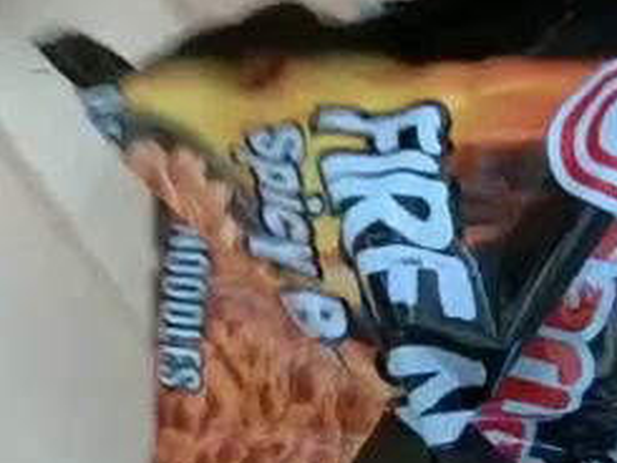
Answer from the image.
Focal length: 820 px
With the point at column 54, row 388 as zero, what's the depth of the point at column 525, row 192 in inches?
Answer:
Something like -2.9 inches.
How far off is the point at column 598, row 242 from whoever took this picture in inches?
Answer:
I'd estimate 4.1 inches.
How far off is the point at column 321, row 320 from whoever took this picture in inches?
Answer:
4.3 inches, roughly.
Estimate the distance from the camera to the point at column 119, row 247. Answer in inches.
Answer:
Looks like 6.9 inches.
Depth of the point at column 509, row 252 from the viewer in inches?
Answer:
Maybe 4.1 inches.
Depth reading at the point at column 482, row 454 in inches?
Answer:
Maybe 3.5 inches.
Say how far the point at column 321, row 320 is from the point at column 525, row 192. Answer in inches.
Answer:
The distance is about 1.2 inches.
